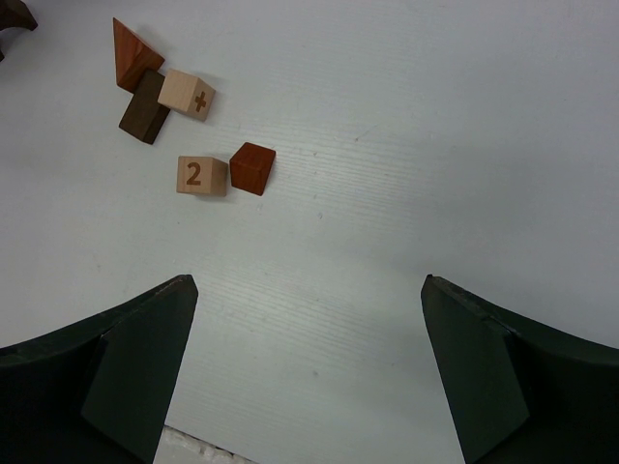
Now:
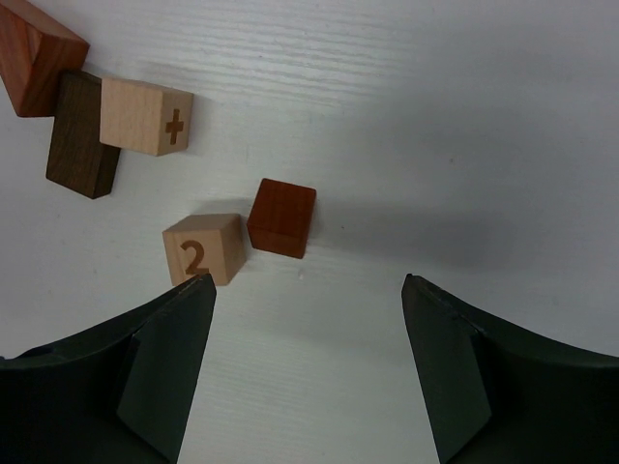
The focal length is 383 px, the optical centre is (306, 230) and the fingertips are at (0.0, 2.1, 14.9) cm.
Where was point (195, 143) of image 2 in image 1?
[210, 118]
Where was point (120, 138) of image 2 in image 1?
[169, 99]
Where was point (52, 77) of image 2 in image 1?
[141, 70]
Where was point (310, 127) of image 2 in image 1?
[280, 114]
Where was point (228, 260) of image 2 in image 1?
[214, 180]
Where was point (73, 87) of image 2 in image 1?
[150, 77]
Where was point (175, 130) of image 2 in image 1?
[200, 104]
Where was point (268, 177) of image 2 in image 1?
[248, 141]
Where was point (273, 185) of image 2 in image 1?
[250, 146]
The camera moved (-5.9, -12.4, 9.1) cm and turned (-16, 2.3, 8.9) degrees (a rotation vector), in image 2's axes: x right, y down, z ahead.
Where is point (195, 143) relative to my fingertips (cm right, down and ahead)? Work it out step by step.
Match in image 1: (210, 118)
Lens distortion: small
Corrected for the turn = (210, 118) rotated by (16, -2.3, -8.9) degrees = (152, 7)
Shift in y = 7 - 143 = -136 px
Pixels from centre = 7 - 230 = -223 px
Depth = (focal length * move down - pixels from centre * move ahead) / shift = (383 * (-12.4) - (-223) * 9.1) / (-136) = (-4749.2 - (-2029.3)) / (-136) = -2719.9 / (-136) = 20.0 cm
Right of the camera = (x - centre x) * depth / focal length = (195 - 306) * 20.0 / 383 = -5.8 cm
Down from the camera = (y - centre y) * depth / focal length = (143 - 230) * 20.0 / 383 = -4.5 cm
Offset = (right, down, depth) - fingertips = (-5.8, -4.5, 20.0) - (0.0, 2.1, 14.9) = (-5.8, -6.6, 5.1) cm
Between the fingers? no
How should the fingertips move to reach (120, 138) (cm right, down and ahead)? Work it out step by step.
Match in image 1: (169, 99)
Lens distortion: small
Corrected for the turn = (169, 99) rotated by (16, -2.3, -8.9) degrees = (99, -10)
Shift in y = -10 - 138 = -148 px
Pixels from centre = -10 - 230 = -240 px
Depth = (focal length * move down - pixels from centre * move ahead) / shift = (383 * (-12.4) - (-240) * 9.1) / (-148) = (-4749.2 - (-2184)) / (-148) = -2565.2 / (-148) = 17.3 cm
Right of the camera = (x - centre x) * depth / focal length = (120 - 306) * 17.3 / 383 = -8.4 cm
Down from the camera = (y - centre y) * depth / focal length = (138 - 230) * 17.3 / 383 = -4.2 cm
Offset = (right, down, depth) - fingertips = (-8.4, -4.2, 17.3) - (0.0, 2.1, 14.9) = (-8.4, -6.3, 2.4) cm
Between the fingers? no
